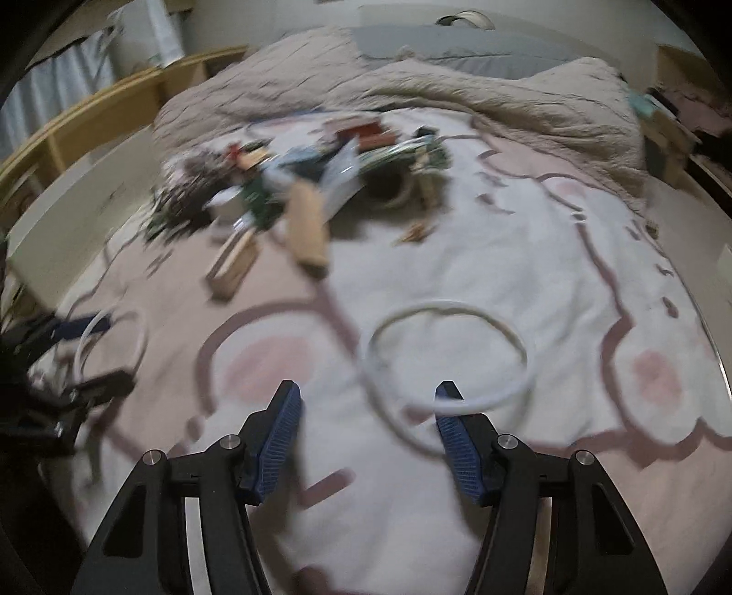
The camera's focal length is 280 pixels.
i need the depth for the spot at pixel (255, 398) around 0.125 m
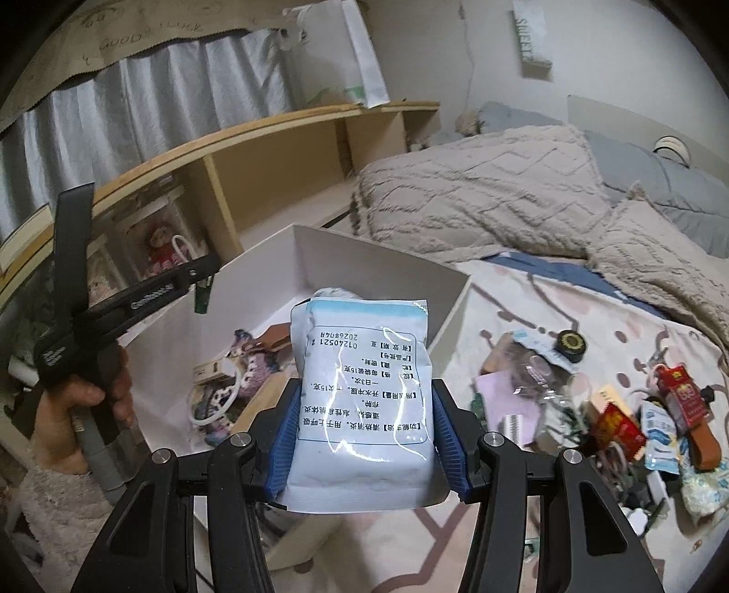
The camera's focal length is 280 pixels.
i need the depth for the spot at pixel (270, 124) around 0.459 m
